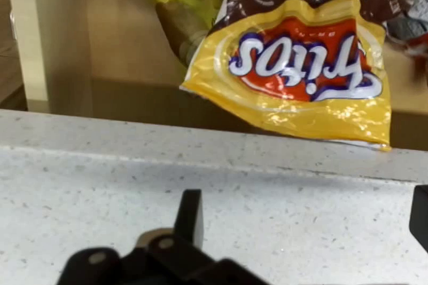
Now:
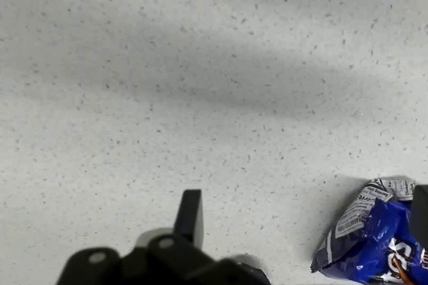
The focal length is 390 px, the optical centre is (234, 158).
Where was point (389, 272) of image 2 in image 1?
out of view
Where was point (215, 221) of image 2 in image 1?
out of view
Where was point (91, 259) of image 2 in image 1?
on the gripper
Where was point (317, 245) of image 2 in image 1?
out of view
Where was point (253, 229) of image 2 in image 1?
out of view
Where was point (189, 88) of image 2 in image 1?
out of view
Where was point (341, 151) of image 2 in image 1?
out of view
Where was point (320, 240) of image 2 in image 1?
out of view
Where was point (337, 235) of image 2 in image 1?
out of view
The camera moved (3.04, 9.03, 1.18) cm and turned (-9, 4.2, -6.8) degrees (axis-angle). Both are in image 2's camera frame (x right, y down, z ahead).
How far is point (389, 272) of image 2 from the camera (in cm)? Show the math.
In image 1: out of view, so can't triangulate
Depth ≈ 27.9 cm
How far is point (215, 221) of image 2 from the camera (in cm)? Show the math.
In image 1: out of view, so can't triangulate
Depth ≈ 32.1 cm
